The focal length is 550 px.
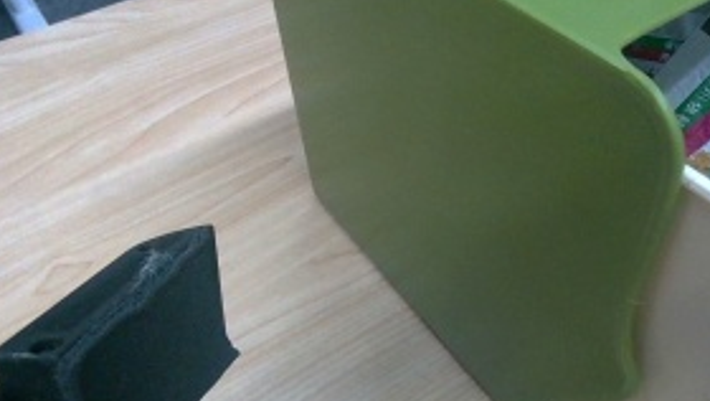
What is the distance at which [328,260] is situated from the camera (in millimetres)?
215

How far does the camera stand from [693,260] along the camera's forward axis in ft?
0.237

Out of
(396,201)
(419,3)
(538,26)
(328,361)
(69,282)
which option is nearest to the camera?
(538,26)

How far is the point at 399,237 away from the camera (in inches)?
6.84

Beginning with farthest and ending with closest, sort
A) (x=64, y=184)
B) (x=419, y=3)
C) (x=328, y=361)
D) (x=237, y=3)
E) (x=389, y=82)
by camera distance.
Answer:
1. (x=237, y=3)
2. (x=64, y=184)
3. (x=328, y=361)
4. (x=389, y=82)
5. (x=419, y=3)

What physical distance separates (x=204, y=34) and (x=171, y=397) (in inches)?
11.32

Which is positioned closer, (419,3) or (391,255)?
(419,3)

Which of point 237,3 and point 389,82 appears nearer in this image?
point 389,82

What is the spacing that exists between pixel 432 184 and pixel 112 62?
24.6 cm

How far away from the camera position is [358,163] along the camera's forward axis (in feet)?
0.577

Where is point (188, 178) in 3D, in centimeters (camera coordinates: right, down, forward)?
(-7.2, -0.9, 25.3)

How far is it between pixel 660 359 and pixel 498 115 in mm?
52

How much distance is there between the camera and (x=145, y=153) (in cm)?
26.7

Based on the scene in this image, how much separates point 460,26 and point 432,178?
0.145 feet

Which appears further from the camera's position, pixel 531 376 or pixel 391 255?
pixel 391 255

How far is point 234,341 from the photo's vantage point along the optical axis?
0.642 ft

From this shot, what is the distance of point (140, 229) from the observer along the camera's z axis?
0.772ft

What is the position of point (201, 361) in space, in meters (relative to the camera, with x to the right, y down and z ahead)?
(-0.024, 0.025, 0.088)

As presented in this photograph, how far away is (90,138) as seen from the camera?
27.8 centimetres

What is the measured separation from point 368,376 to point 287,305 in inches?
1.64

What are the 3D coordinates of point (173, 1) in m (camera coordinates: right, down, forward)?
(-0.109, -0.121, 0.361)

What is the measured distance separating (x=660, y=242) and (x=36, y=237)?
23.6 centimetres

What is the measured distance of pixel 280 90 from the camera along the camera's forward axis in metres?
0.292
